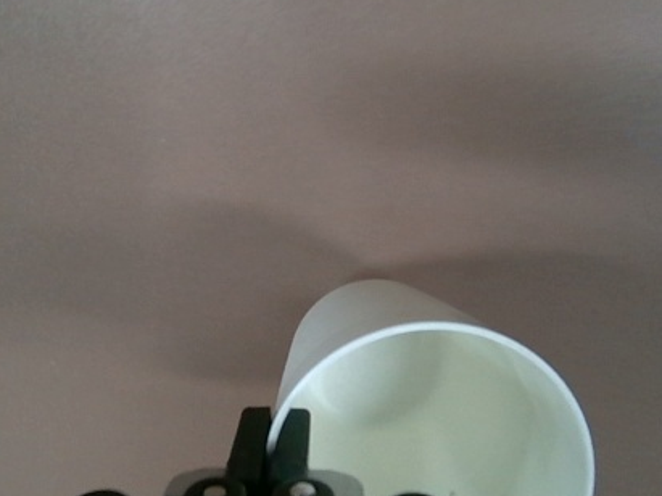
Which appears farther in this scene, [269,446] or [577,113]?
[577,113]

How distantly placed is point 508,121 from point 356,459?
128 millimetres

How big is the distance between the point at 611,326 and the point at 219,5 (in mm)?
189

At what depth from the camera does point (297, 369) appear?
0.506ft

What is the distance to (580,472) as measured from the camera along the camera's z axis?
14.4cm

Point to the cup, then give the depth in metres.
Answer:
(453, 424), 0.201 metres

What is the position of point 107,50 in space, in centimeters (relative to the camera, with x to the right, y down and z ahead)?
(-8.2, -7.2, 22.3)

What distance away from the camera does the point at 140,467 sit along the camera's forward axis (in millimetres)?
280

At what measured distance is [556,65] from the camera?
8.46 inches

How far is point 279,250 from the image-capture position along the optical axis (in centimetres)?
24.3

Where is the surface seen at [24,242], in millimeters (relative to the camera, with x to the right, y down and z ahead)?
(-125, -2, 250)

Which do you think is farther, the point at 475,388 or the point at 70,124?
the point at 70,124

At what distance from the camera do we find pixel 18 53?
0.226 meters

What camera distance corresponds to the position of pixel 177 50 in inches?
8.72

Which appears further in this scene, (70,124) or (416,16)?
(70,124)

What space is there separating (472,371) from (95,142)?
161 mm

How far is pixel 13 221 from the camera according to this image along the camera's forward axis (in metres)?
0.247

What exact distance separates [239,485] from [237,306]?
0.131 m
